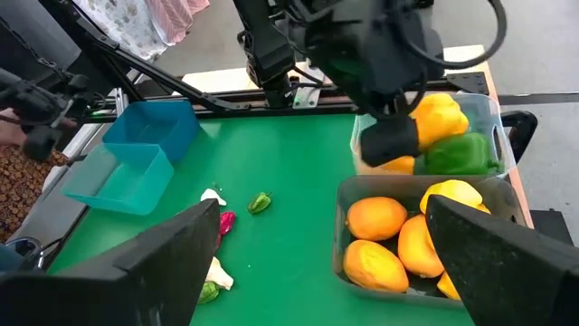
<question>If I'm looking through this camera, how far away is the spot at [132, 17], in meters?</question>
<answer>2.542 meters</answer>
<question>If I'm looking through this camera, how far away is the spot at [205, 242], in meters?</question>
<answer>0.101 meters</answer>
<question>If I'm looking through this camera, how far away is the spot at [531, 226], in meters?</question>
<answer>0.335 meters</answer>
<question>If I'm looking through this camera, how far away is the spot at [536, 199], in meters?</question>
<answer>1.120 meters</answer>
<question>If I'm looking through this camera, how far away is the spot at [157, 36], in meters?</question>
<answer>2.828 meters</answer>
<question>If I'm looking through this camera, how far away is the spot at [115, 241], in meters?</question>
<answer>0.534 meters</answer>
